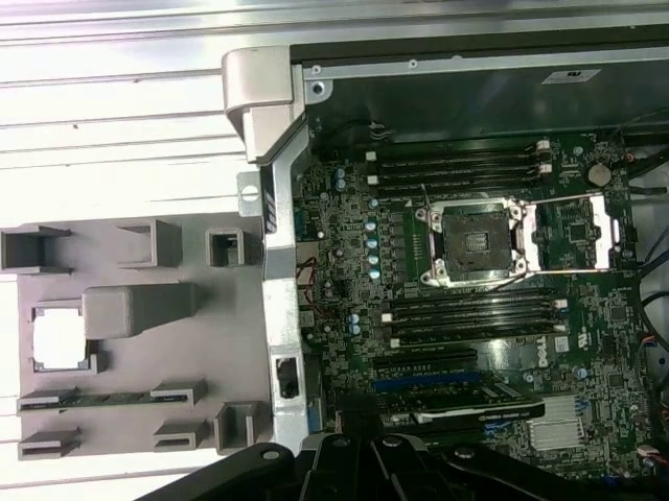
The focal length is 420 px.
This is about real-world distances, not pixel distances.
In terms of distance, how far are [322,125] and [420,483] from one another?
0.257 m

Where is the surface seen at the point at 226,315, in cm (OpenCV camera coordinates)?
(-9.4, 5.3, 36.7)

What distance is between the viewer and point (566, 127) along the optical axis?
1.173 ft

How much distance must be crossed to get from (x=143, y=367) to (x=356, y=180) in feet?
0.820

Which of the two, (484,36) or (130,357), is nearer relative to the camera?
(484,36)

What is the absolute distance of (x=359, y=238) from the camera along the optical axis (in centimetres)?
35.9

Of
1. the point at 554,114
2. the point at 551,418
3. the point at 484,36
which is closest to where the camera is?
the point at 484,36

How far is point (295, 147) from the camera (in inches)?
8.86

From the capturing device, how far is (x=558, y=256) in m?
0.363

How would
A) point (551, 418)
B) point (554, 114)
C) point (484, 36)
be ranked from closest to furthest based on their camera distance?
point (484, 36) < point (554, 114) < point (551, 418)

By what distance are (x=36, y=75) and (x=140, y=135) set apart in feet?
0.369

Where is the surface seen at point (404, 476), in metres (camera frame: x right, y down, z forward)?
(0.017, 0.051, 0.095)

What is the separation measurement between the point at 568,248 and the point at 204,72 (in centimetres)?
36.6

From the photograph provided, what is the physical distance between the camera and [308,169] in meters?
0.362

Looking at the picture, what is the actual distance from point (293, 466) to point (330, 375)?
25.2cm

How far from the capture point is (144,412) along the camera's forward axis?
1.187 ft

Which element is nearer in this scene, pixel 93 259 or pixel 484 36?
pixel 484 36

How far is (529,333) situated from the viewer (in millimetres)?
349

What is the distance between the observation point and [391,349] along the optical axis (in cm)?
35.6

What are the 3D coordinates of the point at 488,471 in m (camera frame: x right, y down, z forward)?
(0.038, 0.052, 0.100)

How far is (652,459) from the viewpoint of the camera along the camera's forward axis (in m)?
0.355

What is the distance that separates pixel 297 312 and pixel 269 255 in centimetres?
3.6
